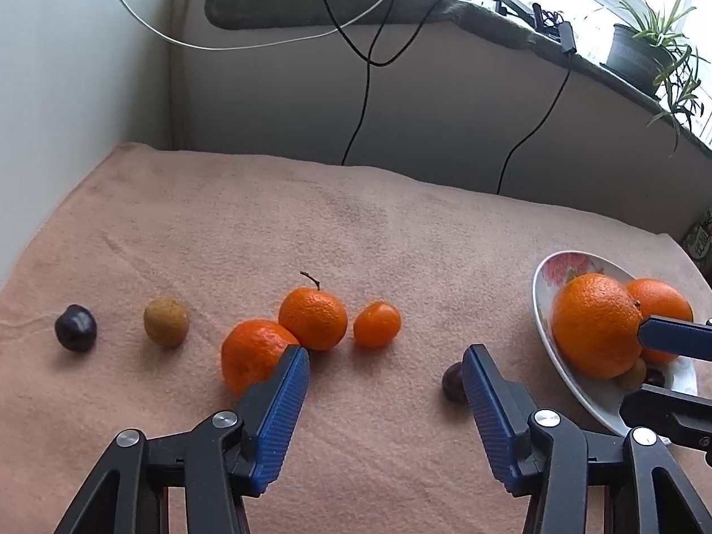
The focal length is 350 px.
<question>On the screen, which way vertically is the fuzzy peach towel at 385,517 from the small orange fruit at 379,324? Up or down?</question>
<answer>down</answer>
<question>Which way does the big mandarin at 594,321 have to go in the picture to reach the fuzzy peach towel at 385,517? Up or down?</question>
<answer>down</answer>
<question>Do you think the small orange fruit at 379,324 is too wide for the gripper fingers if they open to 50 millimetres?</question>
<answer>no</answer>
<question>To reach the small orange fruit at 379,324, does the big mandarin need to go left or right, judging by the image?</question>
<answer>left</answer>
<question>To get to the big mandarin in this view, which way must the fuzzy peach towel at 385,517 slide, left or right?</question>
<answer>right</answer>
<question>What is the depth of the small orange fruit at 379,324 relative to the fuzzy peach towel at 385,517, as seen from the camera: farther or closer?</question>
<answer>farther</answer>
